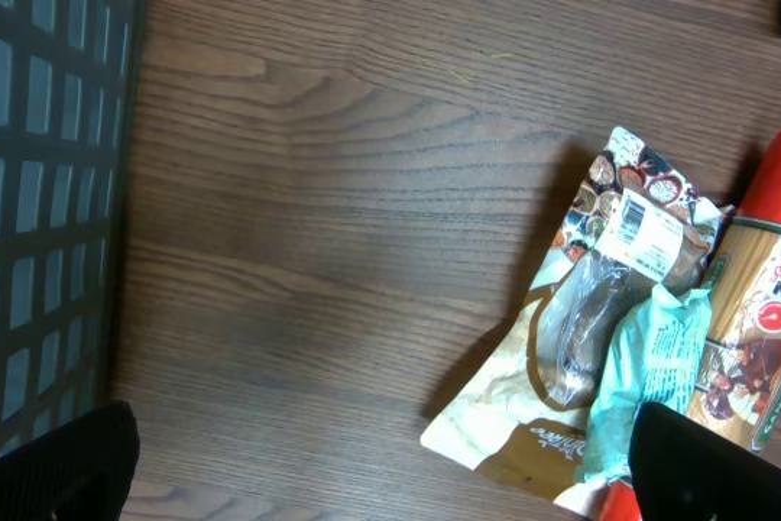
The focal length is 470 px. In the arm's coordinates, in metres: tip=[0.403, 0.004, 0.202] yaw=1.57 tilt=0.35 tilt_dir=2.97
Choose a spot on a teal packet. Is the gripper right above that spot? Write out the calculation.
Teal packet: at (660, 333)
Spot straight below the gripper: (357, 278)
Offset right in the image ≈ 0.170 m
Offset up in the image ≈ -0.024 m
Image right, in the arm's axes = (cos(yaw), sin(yaw)) = (cos(1.57), sin(1.57)) = (0.001, 1.000)
Image up, in the arm's axes = (-sin(yaw), cos(yaw)) = (-1.000, 0.001)
Move = offset right × image right + offset up × image up = 0.170 × (0.001, 1.000) + (-0.024) × (-1.000, 0.001) = (0.024, 0.170) m
Target = tip + move = (0.403, 0.004) + (0.024, 0.170) = (0.427, 0.174) m
Length of the move = √(0.024² + 0.170²) = 0.172 m
Lined up (within 0.02 m)? 0.172 ≥ 0.02, so no
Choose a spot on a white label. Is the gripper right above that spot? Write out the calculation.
White label: at (641, 238)
Spot straight below the gripper: (357, 278)
Offset right in the image ≈ 0.163 m
Offset up in the image ≈ 0.029 m
Image right, in the arm's axes = (cos(yaw), sin(yaw)) = (cos(1.57), sin(1.57)) = (0.001, 1.000)
Image up, in the arm's axes = (-sin(yaw), cos(yaw)) = (-1.000, 0.001)
Move = offset right × image right + offset up × image up = 0.163 × (0.001, 1.000) + 0.029 × (-1.000, 0.001) = (-0.029, 0.163) m
Target = tip + move = (0.403, 0.004) + (-0.029, 0.163) = (0.374, 0.167) m
Length of the move = √((-0.029)² + 0.163²) = 0.166 m
Lined up (within 0.02 m)? 0.166 ≥ 0.02, so no
